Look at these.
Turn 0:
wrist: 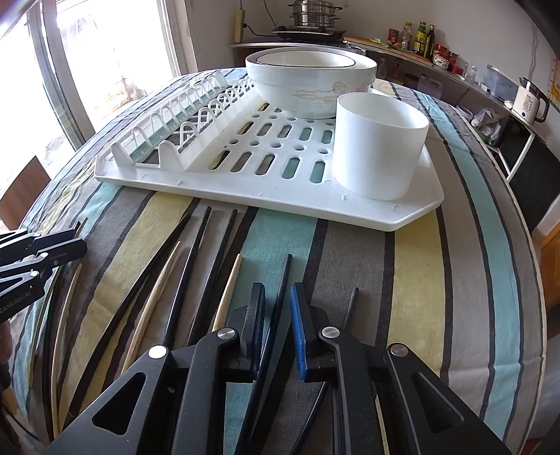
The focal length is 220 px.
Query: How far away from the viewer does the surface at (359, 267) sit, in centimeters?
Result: approximately 13.5 cm
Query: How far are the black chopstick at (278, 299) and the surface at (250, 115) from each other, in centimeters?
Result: approximately 22.6 cm
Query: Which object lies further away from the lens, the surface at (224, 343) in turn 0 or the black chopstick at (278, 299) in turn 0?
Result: the black chopstick at (278, 299) in turn 0
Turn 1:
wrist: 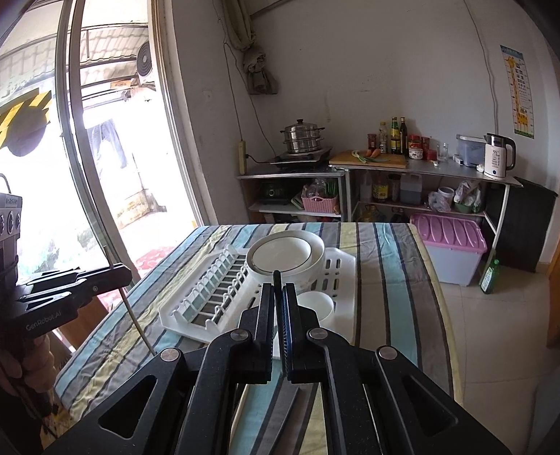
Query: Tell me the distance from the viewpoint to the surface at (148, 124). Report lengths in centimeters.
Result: approximately 234.9 cm
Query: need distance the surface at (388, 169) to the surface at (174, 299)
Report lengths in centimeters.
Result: approximately 110.6 cm
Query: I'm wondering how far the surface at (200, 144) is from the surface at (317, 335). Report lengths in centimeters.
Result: approximately 134.8 cm
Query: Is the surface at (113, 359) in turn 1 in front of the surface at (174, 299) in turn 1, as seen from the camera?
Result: yes
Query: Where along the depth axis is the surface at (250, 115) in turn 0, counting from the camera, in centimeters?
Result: approximately 25.3 cm
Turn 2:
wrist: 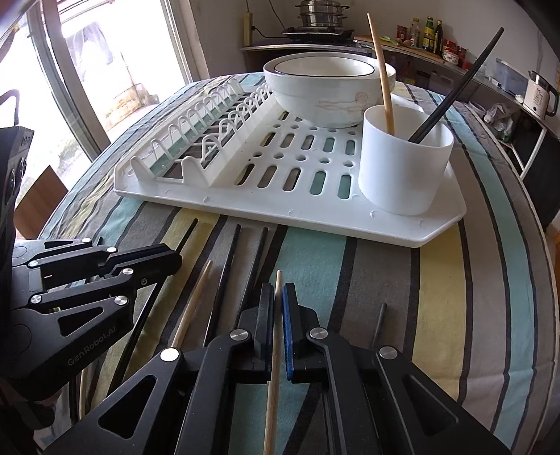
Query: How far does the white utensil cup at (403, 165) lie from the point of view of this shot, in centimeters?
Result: approximately 11.8 cm
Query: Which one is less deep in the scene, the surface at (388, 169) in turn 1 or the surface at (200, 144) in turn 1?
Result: the surface at (388, 169) in turn 1
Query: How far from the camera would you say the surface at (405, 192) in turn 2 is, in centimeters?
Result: approximately 13.3 cm
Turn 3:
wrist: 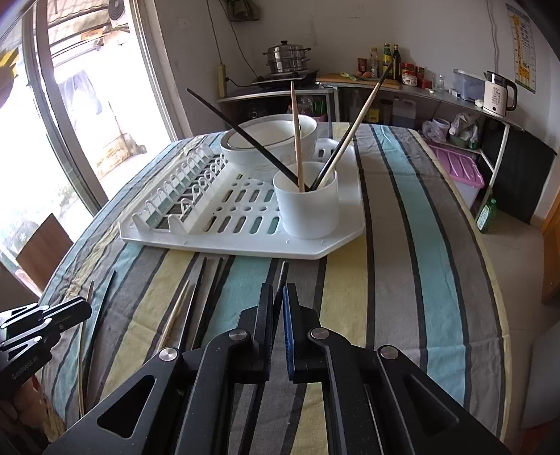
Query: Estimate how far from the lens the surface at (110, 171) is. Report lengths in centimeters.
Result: approximately 277.0 cm
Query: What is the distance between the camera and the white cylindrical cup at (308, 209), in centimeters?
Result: approximately 21.5 cm
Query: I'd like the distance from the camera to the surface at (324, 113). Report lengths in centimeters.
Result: approximately 111.6 cm
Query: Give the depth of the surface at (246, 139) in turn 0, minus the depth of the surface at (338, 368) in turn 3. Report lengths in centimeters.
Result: 15.7 cm
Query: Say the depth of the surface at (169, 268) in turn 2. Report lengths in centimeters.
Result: approximately 14.2 cm
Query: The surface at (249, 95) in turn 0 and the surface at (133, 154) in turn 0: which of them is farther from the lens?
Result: the surface at (249, 95) in turn 0
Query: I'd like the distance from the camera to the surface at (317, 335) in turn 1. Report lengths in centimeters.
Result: approximately 7.6 cm
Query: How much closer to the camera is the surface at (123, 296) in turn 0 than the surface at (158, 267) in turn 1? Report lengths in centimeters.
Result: 47.2 cm
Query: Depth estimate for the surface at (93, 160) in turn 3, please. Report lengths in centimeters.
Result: approximately 240.9 cm
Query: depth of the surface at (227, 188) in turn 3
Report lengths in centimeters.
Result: approximately 35.6 cm
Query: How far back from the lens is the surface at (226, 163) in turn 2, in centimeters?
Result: approximately 21.3 cm
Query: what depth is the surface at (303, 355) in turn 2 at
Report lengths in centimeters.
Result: approximately 7.0 cm
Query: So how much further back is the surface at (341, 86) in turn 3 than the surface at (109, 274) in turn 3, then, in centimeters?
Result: approximately 68.2 cm
